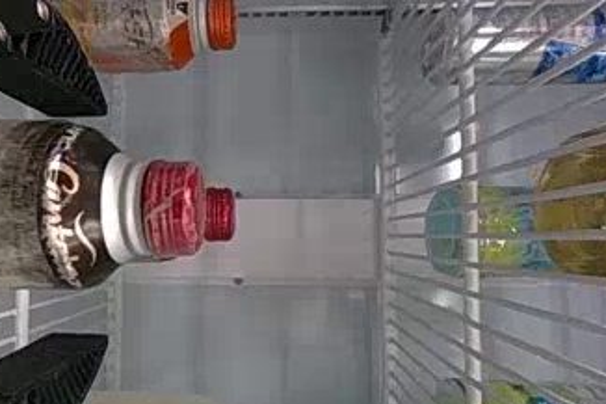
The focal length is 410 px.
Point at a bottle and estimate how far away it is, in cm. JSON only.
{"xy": [43, 209], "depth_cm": 13.3}
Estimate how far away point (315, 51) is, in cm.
42.8
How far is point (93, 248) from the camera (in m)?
0.145
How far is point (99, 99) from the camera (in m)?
0.164
